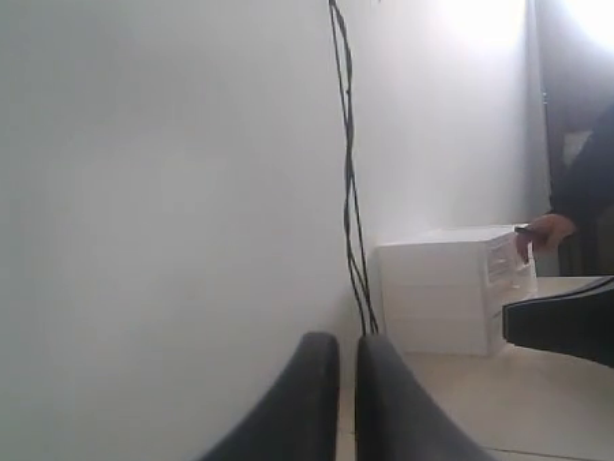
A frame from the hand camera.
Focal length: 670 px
What's the distance to the surface at [472, 141] from the camera position?
a. 5.8 ft
b. 9.0 ft
a. 5.8 ft
What is the depth value of the surface at [403, 34]?
a. 4.7 ft
b. 7.1 ft
a. 4.7 ft
Nearer to camera: the surface at [430, 427], or the surface at [457, 311]?
a. the surface at [457, 311]
b. the surface at [430, 427]
b. the surface at [430, 427]
How much further from the lens than the surface at [30, 259] is the surface at [452, 167]?
a. 3.1 ft
b. 1.8 ft
a. 3.1 ft
Work out how far the surface at [176, 49] is from the camera's viewpoint.
a. 2.9 ft
b. 2.0 ft
a. 2.9 ft
Please compute the straight-line distance between the surface at [430, 427] and the surface at [176, 49].
a. 11.7 ft
b. 24.0 ft
c. 5.7 ft
d. 2.8 ft
d. 2.8 ft
